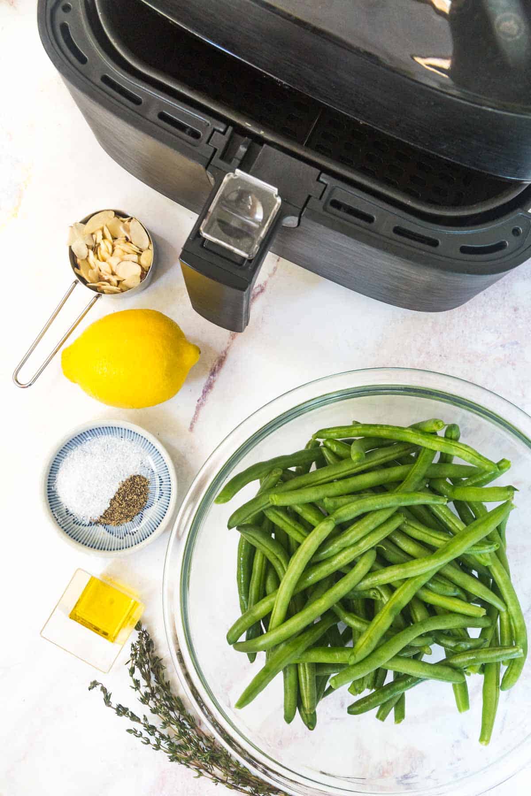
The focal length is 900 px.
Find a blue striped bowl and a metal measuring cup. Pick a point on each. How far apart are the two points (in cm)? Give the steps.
Blue striped bowl: pixel (142, 521), depth: about 58.2 cm
Metal measuring cup: pixel (83, 313), depth: about 58.1 cm
Difference across the image: about 14.1 cm
Depth difference = 58.2 - 58.1 = 0.1 cm
Straight-line distance = sqrt(difference across the image^2 + depth difference^2) = sqrt(14.1^2 + 0.1^2) = 14.1 cm
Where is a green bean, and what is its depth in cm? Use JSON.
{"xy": [360, 483], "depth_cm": 49.0}
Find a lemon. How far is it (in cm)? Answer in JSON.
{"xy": [130, 359], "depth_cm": 53.9}
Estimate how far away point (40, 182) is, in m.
0.60
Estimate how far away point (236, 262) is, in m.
0.44
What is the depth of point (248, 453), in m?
0.55
